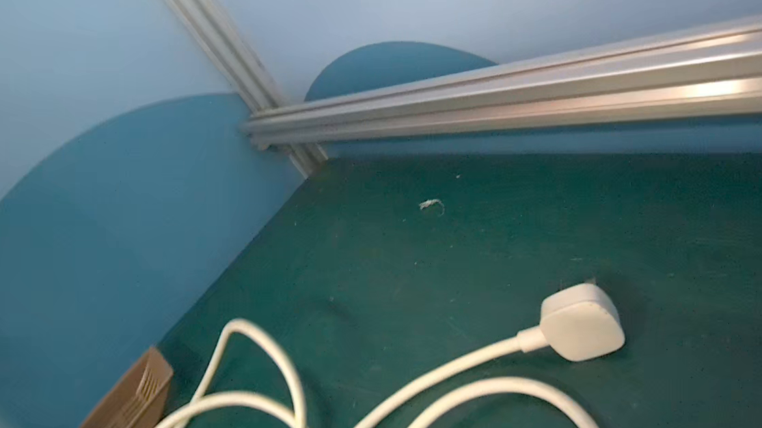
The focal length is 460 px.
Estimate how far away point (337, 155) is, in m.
0.630
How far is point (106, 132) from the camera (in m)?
0.508
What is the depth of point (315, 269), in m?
0.458
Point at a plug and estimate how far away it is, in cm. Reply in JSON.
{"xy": [578, 327], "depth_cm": 23.1}
